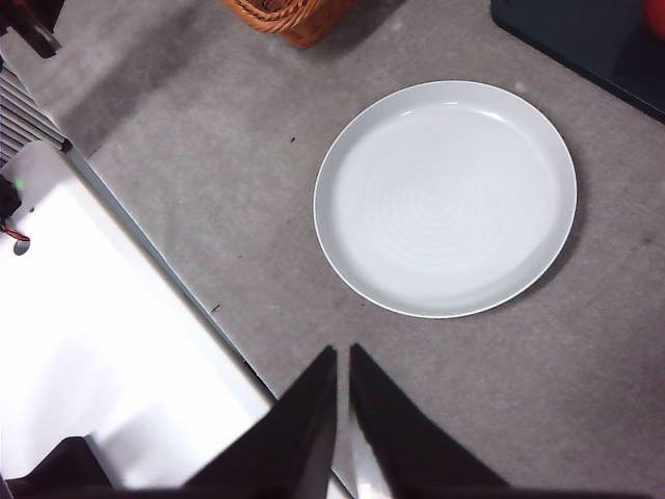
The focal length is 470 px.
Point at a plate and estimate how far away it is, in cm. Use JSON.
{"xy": [353, 146], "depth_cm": 37.9}
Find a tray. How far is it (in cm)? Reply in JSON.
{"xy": [592, 43], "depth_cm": 35.6}
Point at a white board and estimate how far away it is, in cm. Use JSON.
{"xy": [115, 344], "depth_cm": 38.9}
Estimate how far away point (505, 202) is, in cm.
33.7
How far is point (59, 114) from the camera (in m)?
0.50
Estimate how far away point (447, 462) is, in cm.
7.2
